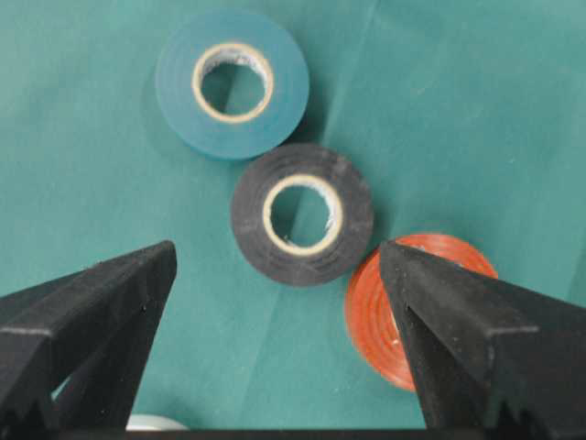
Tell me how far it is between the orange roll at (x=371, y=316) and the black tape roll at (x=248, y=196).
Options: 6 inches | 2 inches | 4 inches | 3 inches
3 inches

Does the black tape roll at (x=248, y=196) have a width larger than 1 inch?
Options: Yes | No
Yes

